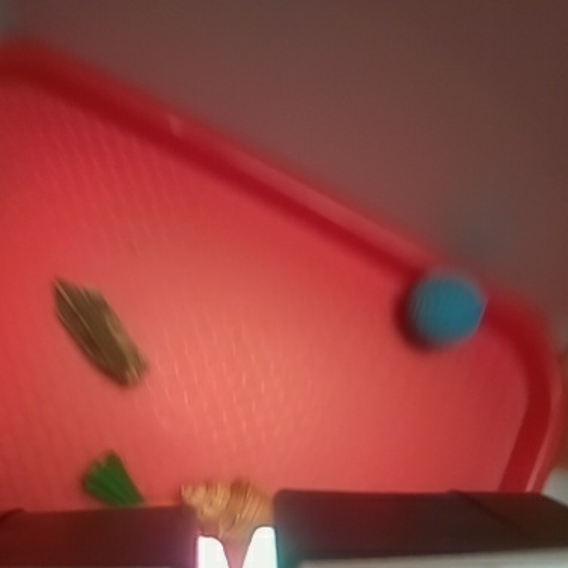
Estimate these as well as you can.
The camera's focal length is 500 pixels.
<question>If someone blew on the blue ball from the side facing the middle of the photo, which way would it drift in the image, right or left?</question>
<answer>right</answer>
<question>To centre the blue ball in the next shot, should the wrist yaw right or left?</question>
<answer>right</answer>
